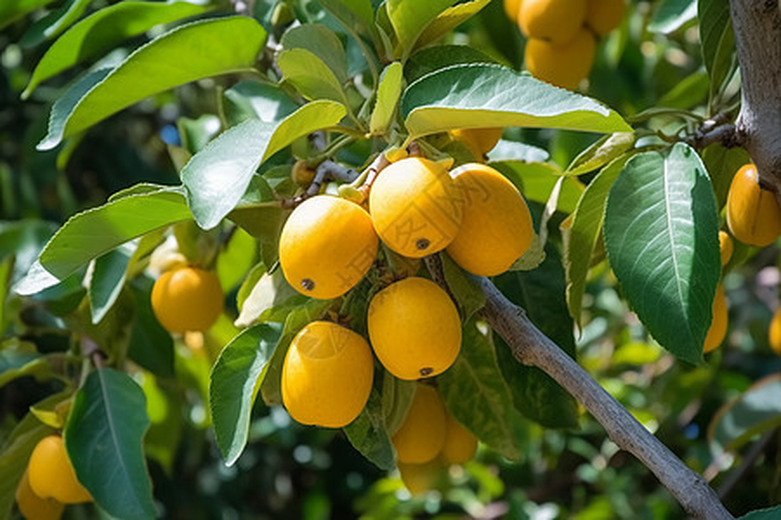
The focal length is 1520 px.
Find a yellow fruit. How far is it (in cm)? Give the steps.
Pixel: (490, 222)
Endpoints: (485, 165), (495, 274)
Size in pixels = √((495 − 485)² + (274 − 165)²) = 109 px
Actual size ≈ 4.3 cm
Distance from the camera = focal length × actual size / size in pixels = 1520 × 4.3 / 109 = 60.0 cm
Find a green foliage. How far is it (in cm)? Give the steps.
Pixel: (665, 245)
Endpoints: (653, 153), (682, 357)
Size in pixels = √((682 − 653)² + (357 − 153)²) = 206 px
Actual size ≈ 8.6 cm
Distance from the camera = focal length × actual size / size in pixels = 1520 × 8.6 / 206 = 63.5 cm
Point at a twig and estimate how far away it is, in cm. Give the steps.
Pixel: (715, 134)
Endpoints: (684, 139), (740, 132)
Size in pixels = √((740 − 684)² + (139 − 132)²) = 56 px
Actual size ≈ 2.5 cm
Distance from the camera = focal length × actual size / size in pixels = 1520 × 2.5 / 56 = 67.9 cm
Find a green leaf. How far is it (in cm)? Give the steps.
Pixel: (498, 103)
Endpoints: (403, 96), (620, 117)
Size in pixels = √((620 − 403)² + (117 − 96)²) = 218 px
Actual size ≈ 8.4 cm
Distance from the camera = focal length × actual size / size in pixels = 1520 × 8.4 / 218 = 58.6 cm
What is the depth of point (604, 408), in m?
0.59
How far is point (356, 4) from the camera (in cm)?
67.7
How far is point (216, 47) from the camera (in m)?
0.70
